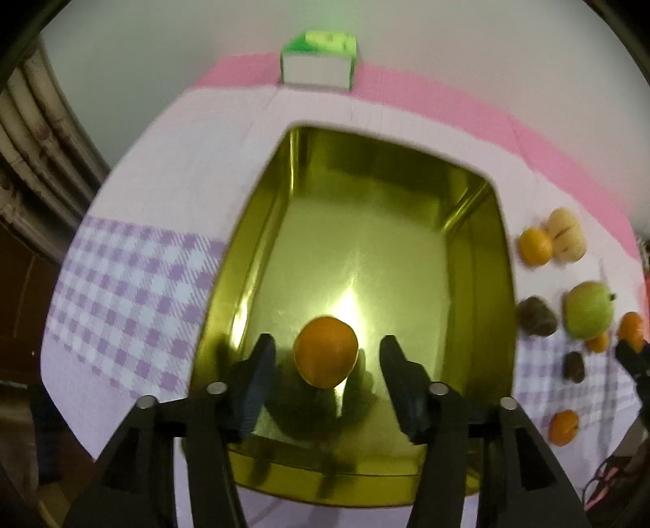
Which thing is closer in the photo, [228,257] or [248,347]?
[228,257]

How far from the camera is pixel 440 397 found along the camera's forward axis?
0.238 feet

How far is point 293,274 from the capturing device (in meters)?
0.172

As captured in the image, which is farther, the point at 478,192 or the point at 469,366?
the point at 478,192

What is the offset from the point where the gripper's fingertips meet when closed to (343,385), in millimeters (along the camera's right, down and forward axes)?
(11, 36, 18)

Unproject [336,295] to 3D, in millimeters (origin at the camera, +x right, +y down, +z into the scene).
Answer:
(7, 14, 170)

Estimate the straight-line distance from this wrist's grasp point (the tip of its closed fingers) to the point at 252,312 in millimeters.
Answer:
57

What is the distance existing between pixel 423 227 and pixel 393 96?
0.764 feet

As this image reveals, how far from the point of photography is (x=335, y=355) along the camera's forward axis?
4.87 inches

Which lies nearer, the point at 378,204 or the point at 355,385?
the point at 355,385

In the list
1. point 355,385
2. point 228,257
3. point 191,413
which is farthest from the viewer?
point 355,385

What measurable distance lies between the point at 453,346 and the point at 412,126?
25.4 centimetres

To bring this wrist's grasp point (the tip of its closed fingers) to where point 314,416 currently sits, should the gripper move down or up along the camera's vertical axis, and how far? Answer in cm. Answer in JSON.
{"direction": "down", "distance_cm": 5.4}

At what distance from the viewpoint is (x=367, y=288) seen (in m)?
0.173

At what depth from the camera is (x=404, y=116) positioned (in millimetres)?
262

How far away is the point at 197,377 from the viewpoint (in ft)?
0.330

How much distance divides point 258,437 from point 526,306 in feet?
0.767

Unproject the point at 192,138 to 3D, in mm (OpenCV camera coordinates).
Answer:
(-149, -154, 220)

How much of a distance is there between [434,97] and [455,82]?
0.082 metres

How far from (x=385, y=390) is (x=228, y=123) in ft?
0.991

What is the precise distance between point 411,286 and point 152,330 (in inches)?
7.67

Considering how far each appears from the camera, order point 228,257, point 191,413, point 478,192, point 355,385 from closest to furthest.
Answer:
point 191,413, point 228,257, point 355,385, point 478,192

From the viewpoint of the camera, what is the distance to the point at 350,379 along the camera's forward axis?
0.151m

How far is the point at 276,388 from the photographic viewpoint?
14.4 cm

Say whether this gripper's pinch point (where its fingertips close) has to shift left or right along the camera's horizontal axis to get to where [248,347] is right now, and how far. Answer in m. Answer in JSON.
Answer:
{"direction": "left", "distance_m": 0.050}

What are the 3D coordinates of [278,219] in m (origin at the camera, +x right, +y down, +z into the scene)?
(-0.036, -0.043, 0.185)

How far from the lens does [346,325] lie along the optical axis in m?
0.135
